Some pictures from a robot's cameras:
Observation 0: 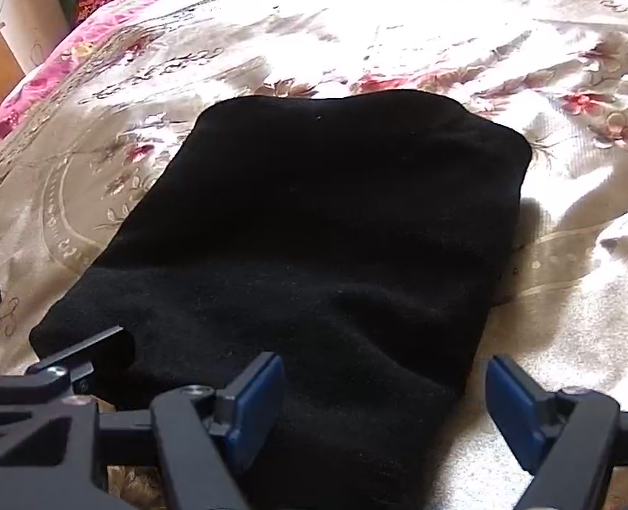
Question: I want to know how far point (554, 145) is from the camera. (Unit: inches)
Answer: 12.7 in

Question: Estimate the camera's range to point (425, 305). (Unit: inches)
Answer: 9.2 in

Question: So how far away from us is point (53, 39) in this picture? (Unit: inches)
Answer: 89.8 in

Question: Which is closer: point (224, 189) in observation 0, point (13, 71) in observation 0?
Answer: point (224, 189) in observation 0

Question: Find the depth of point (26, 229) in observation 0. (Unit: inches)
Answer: 20.6 in

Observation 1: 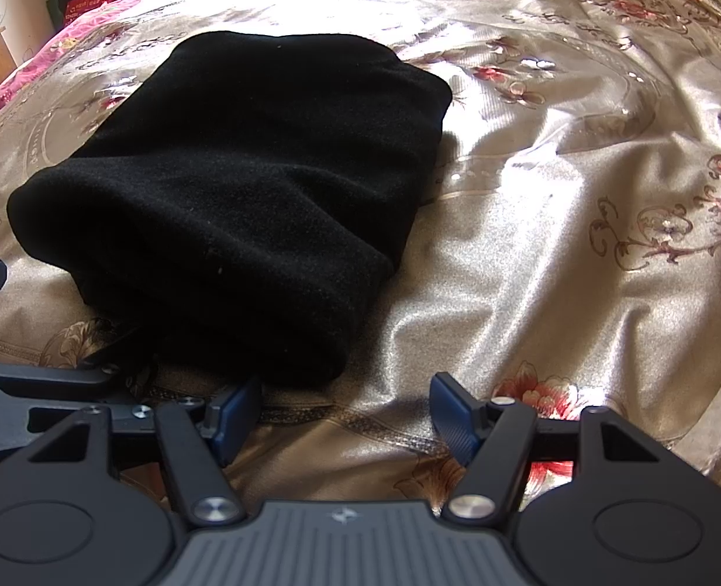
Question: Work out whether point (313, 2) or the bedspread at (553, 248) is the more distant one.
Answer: point (313, 2)

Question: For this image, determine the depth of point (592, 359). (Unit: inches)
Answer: 6.8 in

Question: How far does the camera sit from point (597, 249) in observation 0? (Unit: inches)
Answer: 10.0 in

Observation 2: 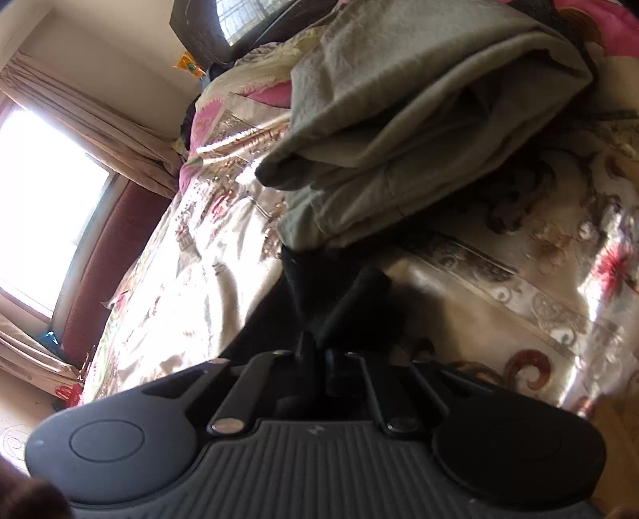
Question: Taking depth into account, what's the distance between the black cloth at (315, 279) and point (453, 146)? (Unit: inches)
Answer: 3.9 in

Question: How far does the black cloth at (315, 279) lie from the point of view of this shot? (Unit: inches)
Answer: 6.5 in

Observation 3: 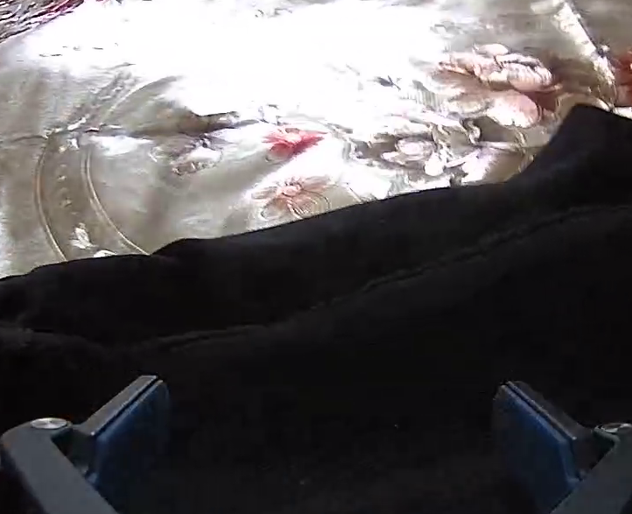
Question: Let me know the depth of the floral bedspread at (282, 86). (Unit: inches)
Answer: 15.8 in

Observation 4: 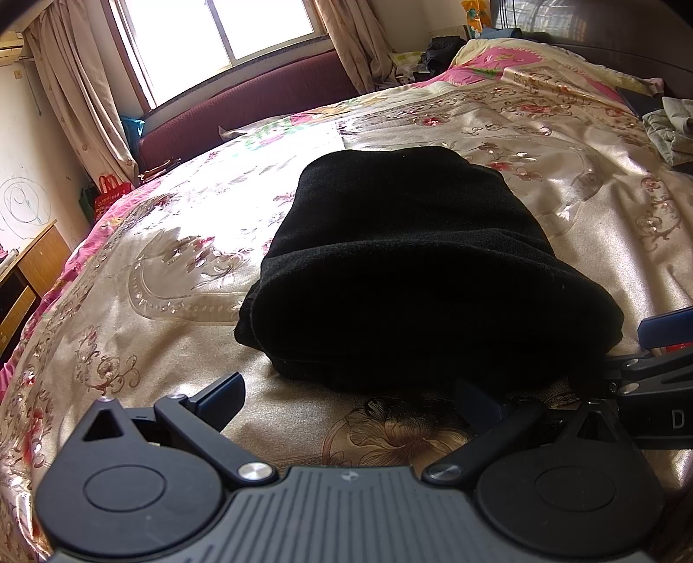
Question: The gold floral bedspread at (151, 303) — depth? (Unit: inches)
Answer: 13.4 in

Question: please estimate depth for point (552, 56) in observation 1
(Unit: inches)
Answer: 14.1 in

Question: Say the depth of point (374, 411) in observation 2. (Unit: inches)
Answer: 2.5 in

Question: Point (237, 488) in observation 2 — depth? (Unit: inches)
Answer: 1.5 in

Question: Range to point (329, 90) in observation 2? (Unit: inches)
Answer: 7.3 in

